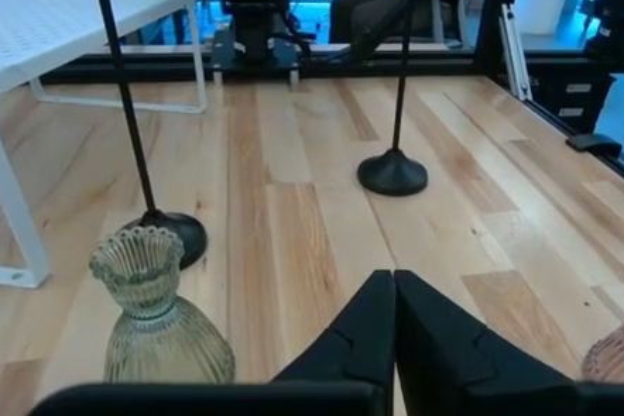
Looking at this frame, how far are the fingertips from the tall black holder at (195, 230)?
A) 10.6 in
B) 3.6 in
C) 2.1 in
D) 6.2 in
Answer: A) 10.6 in
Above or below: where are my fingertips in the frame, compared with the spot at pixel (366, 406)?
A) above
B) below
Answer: A) above
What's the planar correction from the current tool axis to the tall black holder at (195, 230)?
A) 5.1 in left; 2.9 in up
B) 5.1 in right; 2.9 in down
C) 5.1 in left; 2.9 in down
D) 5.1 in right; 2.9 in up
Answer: C) 5.1 in left; 2.9 in down
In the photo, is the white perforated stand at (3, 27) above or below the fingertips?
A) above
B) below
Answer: A) above
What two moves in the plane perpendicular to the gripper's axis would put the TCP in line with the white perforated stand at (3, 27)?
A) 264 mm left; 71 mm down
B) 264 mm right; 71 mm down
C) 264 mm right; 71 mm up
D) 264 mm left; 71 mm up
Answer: D) 264 mm left; 71 mm up
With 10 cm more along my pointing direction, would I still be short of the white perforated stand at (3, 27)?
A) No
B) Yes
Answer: B) Yes
